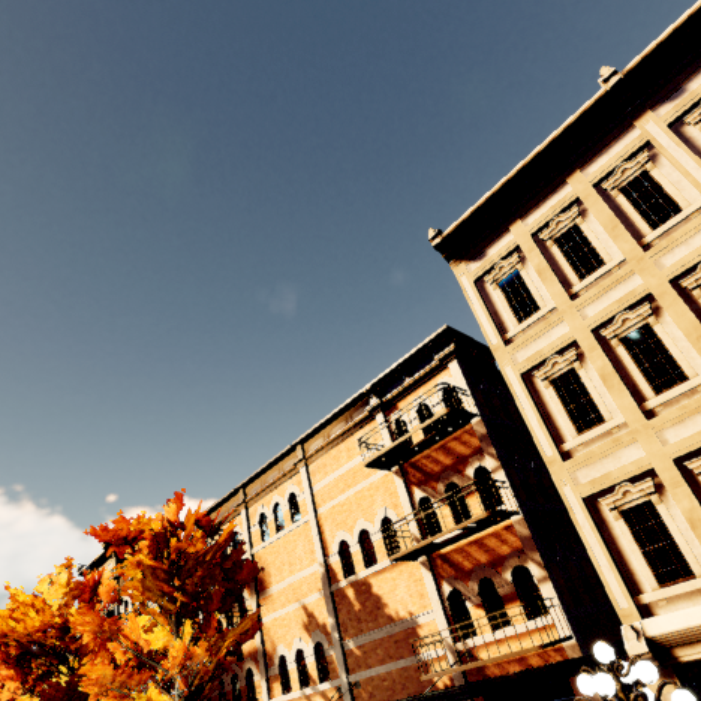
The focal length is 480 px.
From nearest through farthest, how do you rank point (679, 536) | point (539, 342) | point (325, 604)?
1. point (679, 536)
2. point (539, 342)
3. point (325, 604)

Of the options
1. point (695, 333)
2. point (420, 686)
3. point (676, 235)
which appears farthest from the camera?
point (420, 686)

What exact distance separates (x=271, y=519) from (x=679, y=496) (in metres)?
13.6

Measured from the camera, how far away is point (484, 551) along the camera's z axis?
11.4 meters

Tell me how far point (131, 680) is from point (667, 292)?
16.3m

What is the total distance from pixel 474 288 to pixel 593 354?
3.66 meters

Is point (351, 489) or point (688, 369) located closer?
point (688, 369)

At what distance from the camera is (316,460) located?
1689cm

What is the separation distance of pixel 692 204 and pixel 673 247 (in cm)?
91

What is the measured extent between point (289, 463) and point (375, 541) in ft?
17.0

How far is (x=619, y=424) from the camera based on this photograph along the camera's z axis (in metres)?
9.22

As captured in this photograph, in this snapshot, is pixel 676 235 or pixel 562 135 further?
pixel 562 135

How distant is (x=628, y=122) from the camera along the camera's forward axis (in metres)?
10.7

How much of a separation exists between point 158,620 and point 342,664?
216 inches

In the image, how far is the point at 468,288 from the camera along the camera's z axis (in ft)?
41.7

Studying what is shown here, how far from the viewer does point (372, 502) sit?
1448 centimetres

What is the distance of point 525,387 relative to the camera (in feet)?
35.2

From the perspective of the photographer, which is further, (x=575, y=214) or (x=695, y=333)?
(x=575, y=214)

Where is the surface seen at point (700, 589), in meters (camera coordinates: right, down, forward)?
(5.82, 4.00, 7.63)

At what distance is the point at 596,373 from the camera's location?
9863 millimetres

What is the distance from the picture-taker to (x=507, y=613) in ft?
35.4

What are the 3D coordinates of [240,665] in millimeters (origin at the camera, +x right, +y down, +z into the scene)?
(-4065, 11670, 16908)

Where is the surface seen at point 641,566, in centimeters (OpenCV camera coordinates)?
(523, 391, 827)
